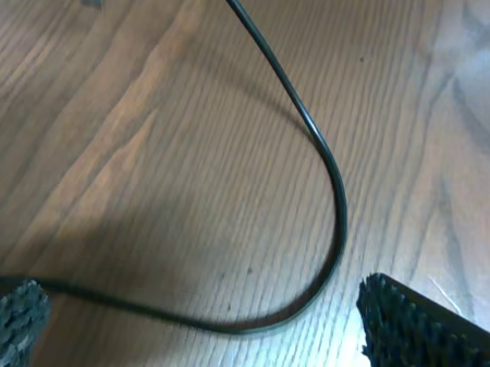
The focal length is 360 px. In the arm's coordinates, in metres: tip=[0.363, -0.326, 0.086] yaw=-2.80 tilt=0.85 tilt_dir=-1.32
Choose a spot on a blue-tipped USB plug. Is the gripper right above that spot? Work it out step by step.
Blue-tipped USB plug: pixel (96, 1)
Spot straight below the gripper: (181, 304)
Error right in the image ≈ -0.063 m
Error up in the image ≈ 0.193 m
Image right, in the arm's axes = (cos(yaw), sin(yaw)) = (cos(-2.80), sin(-2.80)) = (-0.942, -0.335)
Image up, in the arm's axes = (-sin(yaw), cos(yaw)) = (0.335, -0.942)
Move = error right × image right + error up × image up = -0.063 × (-0.942, -0.335) + 0.193 × (0.335, -0.942) = (0.124, -0.161) m
Goal = tip + move = (0.363, -0.326) + (0.124, -0.161) = (0.487, -0.487) m
Length of the move = √(0.124² + (-0.161)²) = 0.203 m
Lined up (within 0.02 m)? 0.203 ≥ 0.02, so no
